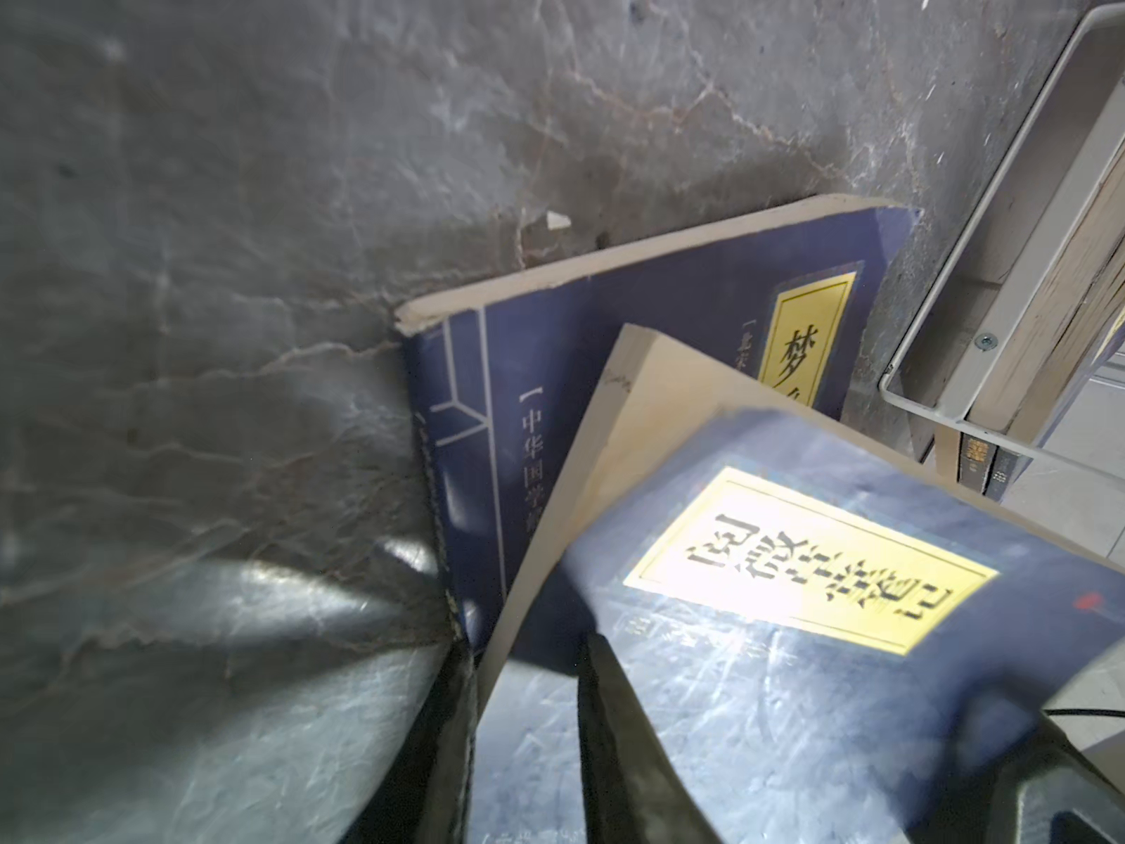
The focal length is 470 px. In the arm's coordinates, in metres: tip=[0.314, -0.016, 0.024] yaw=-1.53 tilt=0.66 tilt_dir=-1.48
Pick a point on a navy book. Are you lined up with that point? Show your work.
Navy book: at (759, 288)
Spot straight below the gripper: (527, 674)
Gap right in the picture ≈ 0.064 m
Gap up in the picture ≈ 0.063 m
Picture right, in the arm's axes = (cos(yaw), sin(yaw)) = (cos(-1.53), sin(-1.53)) = (0.041, -0.999)
Picture up, in the arm's axes = (-sin(yaw), cos(yaw)) = (0.999, 0.041)
Move = gap right × picture right + gap up × picture up = 0.064 × (0.041, -0.999) + 0.063 × (0.999, 0.041) = (0.066, -0.061) m
New position = tip + move = (0.314, -0.016) + (0.066, -0.061) = (0.380, -0.077) m
Distance to move = √(0.066² + (-0.061)²) = 0.090 m
Lined up (within 0.02 m)? 0.090 ≥ 0.02, so no
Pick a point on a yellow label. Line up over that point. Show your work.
Yellow label: at (768, 555)
Spot straight below the gripper: (527, 674)
Gap right in the picture ≈ 0.047 m
Gap up in the picture ≈ 0.017 m
Picture right, in the arm's axes = (cos(yaw), sin(yaw)) = (cos(-1.53), sin(-1.53)) = (0.041, -0.999)
Picture up, in the arm's axes = (-sin(yaw), cos(yaw)) = (0.999, 0.041)
Move = gap right × picture right + gap up × picture up = 0.047 × (0.041, -0.999) + 0.017 × (0.999, 0.041) = (0.019, -0.046) m
New position = tip + move = (0.314, -0.016) + (0.019, -0.046) = (0.333, -0.062) m
Distance to move = √(0.019² + (-0.046)²) = 0.050 m
Lined up to begin with (within 0.02 m)? 0.050 ≥ 0.02, so no
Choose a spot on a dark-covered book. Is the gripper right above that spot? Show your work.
Dark-covered book: at (848, 628)
Spot straight below the gripper: (527, 674)
Gap right in the picture ≈ 0.075 m
Gap up in the picture ≈ -0.011 m, after correcting for the viewing angle (in raw pixels, the point is above the landing spot)
Picture right, in the arm's axes = (cos(yaw), sin(yaw)) = (cos(-1.53), sin(-1.53)) = (0.041, -0.999)
Picture up, in the arm's axes = (-sin(yaw), cos(yaw)) = (0.999, 0.041)
Move = gap right × picture right + gap up × picture up = 0.075 × (0.041, -0.999) + (-0.011) × (0.999, 0.041) = (-0.008, -0.075) m
New position = tip + move = (0.314, -0.016) + (-0.008, -0.075) = (0.306, -0.091) m
Distance to move = √((-0.008)² + (-0.075)²) = 0.075 m
Lined up (within 0.02 m)? 0.075 ≥ 0.02, so no
